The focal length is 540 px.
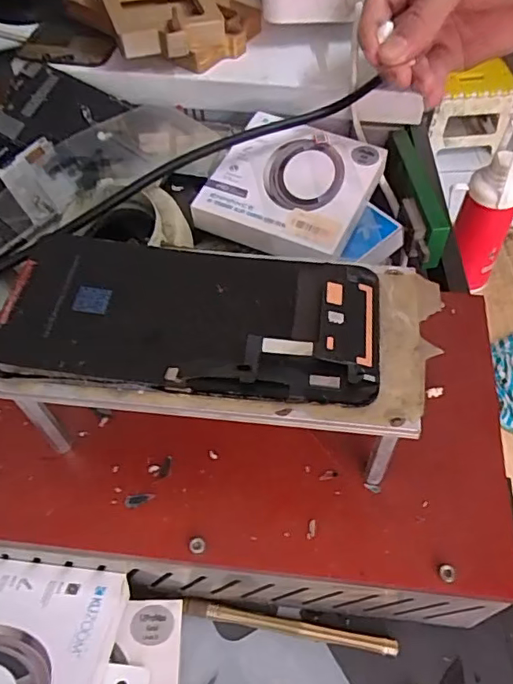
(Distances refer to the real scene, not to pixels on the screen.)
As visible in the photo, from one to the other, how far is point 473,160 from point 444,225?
1581 millimetres

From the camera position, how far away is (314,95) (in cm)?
43.1

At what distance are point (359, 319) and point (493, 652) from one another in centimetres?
19.2

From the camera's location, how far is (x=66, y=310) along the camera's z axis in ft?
0.697

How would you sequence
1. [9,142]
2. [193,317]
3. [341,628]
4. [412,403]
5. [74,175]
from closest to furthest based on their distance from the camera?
[412,403] < [193,317] < [341,628] < [74,175] < [9,142]

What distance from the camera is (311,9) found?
436 mm

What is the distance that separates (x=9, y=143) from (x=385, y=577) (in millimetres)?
405

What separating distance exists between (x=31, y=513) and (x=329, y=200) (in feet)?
0.867

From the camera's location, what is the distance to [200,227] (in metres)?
0.391

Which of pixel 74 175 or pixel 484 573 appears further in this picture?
pixel 74 175

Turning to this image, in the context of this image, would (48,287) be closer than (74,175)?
Yes

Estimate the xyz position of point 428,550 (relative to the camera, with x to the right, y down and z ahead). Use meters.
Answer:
(0.070, 0.085, 0.209)

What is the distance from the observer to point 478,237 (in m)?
1.369

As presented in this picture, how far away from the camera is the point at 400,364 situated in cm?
19.9

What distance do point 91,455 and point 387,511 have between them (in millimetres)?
133

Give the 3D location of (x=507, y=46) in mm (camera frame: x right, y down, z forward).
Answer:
(172, -201, 377)

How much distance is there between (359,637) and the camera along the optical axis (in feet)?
0.839

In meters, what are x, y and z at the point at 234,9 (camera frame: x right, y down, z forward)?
(-0.017, -0.274, 0.472)

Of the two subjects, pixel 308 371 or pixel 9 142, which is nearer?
pixel 308 371

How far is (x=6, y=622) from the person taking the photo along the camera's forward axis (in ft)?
0.718

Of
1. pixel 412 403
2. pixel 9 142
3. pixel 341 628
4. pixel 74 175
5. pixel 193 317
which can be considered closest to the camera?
pixel 412 403

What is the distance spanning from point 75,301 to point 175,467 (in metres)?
0.082

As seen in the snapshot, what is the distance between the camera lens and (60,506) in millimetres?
227
